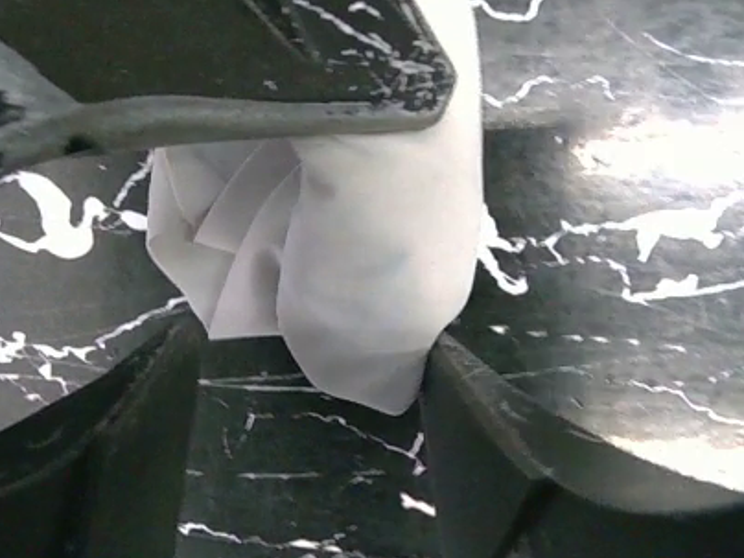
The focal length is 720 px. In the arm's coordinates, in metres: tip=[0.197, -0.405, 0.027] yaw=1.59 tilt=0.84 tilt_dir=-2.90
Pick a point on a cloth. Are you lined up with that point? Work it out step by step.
Cloth: pixel (330, 245)
Where the gripper would land, going straight down: (313, 346)
Gap right in the picture ≈ 0.007 m
Gap up in the picture ≈ 0.022 m
Picture right, in the arm's axes = (cos(yaw), sin(yaw)) = (cos(1.59), sin(1.59)) = (-0.019, 1.000)
Picture up, in the arm's axes = (-sin(yaw), cos(yaw)) = (-1.000, -0.019)
Move = gap right · picture right + gap up · picture up = 0.007 · (-0.019, 1.000) + 0.022 · (-1.000, -0.019) = (-0.022, 0.007) m
New position = tip + move = (0.197, -0.405) + (-0.022, 0.007) = (0.175, -0.398) m
Length of the move = √((-0.022)² + 0.007²) = 0.023 m
Lined up (within 0.02 m)? 0.023 ≥ 0.02, so no
